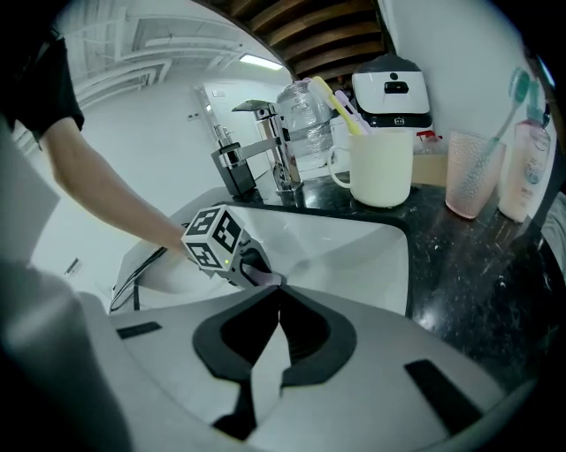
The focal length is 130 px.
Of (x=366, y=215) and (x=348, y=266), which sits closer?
(x=366, y=215)

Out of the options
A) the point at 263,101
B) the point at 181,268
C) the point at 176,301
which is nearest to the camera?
the point at 263,101

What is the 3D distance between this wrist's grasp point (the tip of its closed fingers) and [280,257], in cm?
21.4

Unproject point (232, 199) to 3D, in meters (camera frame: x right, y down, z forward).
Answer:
(-0.145, -0.063, 0.364)

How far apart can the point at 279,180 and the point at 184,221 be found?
332 millimetres

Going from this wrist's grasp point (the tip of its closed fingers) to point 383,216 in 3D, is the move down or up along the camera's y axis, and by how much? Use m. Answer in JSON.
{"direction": "up", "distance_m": 0.060}

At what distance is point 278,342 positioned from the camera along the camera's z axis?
175 millimetres

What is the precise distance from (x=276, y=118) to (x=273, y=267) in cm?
32.4

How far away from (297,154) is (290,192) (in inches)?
44.82

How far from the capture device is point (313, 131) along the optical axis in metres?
1.04

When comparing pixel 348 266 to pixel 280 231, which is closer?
pixel 348 266

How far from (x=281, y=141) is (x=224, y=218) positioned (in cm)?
16.8

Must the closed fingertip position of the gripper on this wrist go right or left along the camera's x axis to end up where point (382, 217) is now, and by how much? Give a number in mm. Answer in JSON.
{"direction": "right", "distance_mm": 134}

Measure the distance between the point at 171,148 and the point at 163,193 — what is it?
2.173 ft

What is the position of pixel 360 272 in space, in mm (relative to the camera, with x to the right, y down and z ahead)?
(118, 77, 181)

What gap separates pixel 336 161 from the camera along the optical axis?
80.4 cm

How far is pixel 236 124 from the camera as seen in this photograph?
212.7cm

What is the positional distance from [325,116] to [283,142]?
3.660ft

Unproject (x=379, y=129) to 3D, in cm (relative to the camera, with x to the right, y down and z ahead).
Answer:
(14.1, -13.5, 14.6)

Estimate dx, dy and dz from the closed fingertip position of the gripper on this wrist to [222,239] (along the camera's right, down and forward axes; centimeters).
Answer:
(-8.1, -2.7, 7.8)

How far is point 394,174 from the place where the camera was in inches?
4.90

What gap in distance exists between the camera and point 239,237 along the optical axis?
0.731ft

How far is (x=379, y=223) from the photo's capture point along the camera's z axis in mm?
154

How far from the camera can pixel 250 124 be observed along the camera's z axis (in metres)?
2.39

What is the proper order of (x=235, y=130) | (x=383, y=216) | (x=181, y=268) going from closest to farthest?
1. (x=383, y=216)
2. (x=181, y=268)
3. (x=235, y=130)

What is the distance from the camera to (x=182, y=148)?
1.57 metres

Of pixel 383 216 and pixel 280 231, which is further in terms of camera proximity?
pixel 280 231
